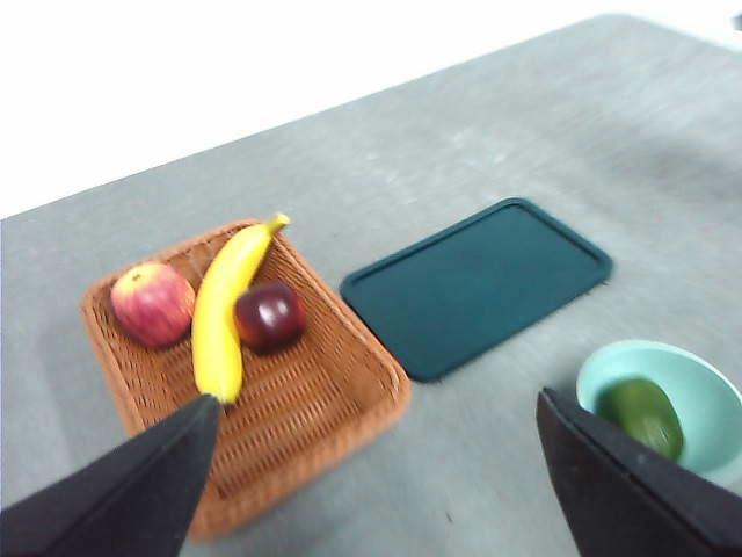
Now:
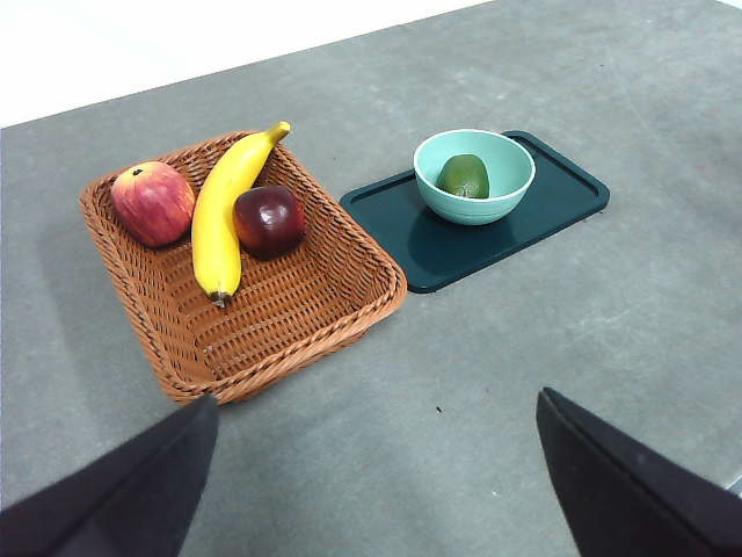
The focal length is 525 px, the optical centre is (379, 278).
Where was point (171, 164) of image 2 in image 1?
[170, 261]
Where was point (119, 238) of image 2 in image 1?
[120, 343]
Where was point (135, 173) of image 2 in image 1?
[134, 279]
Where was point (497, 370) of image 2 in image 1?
[508, 471]
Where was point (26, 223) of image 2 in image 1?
[29, 322]
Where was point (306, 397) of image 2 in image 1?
[311, 510]
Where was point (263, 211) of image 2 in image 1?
[263, 310]
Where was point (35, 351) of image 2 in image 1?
[39, 465]
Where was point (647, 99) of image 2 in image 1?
[647, 154]
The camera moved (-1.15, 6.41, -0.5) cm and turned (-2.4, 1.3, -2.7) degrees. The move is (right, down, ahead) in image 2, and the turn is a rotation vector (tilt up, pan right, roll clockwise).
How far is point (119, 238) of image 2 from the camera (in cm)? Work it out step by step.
Same point in image 1: (120, 343)
Lens distortion: small
Without the rotation = (120, 343) rotated by (2.4, -1.3, 2.7) degrees = (104, 309)
Disparity in y = 309 − 238 = 71 px
Pixels from centre = 309 − 278 = 31 px
Depth = (focal length × move down − pixels from centre × move ahead) ÷ disparity = (525 × 6.41 − 31 × (-0.5)) ÷ 71 = (3365.25 − (-15.5)) ÷ 71 = 3380.75 ÷ 71 = 47.6 cm
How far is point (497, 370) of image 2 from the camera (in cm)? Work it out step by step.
Same point in image 1: (508, 471)
Lens distortion: small
Without the rotation = (508, 471) rotated by (2.4, -1.3, 2.7) degrees = (485, 451)
Disparity in y = 451 − 370 = 81 px
Pixels from centre = 451 − 278 = 173 px
Depth = (focal length × move down − pixels from centre × move ahead) ÷ disparity = (525 × 6.41 − 173 × (-0.5)) ÷ 81 = (3365.25 − (-86.5)) ÷ 81 = 3451.75 ÷ 81 = 42.6 cm
